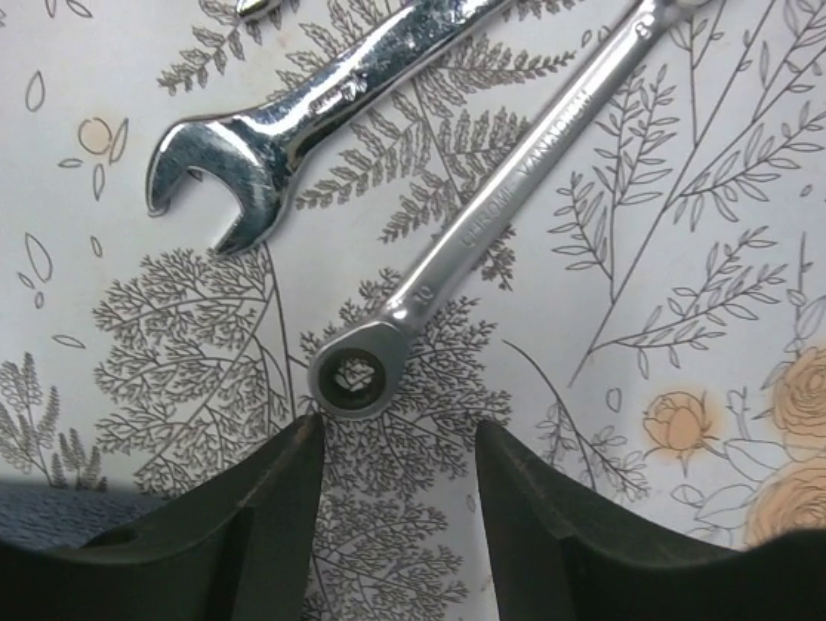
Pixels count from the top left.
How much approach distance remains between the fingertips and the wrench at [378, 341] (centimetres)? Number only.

1.5

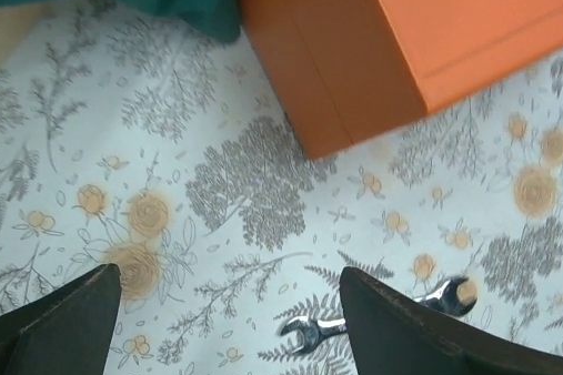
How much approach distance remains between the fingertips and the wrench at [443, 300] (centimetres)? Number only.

8.9

